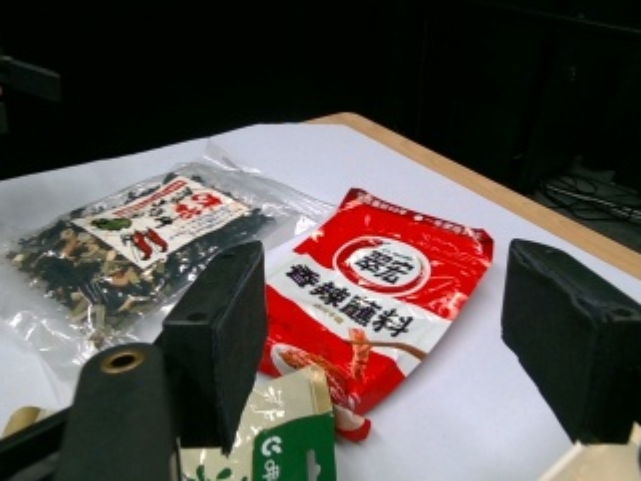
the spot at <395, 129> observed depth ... 61 inches
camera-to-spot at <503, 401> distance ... 11 inches
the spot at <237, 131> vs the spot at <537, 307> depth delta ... 21 inches
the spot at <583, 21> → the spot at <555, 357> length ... 47 inches
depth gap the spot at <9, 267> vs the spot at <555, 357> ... 11 inches
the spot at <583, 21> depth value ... 38 inches
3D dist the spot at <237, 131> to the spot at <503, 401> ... 19 inches
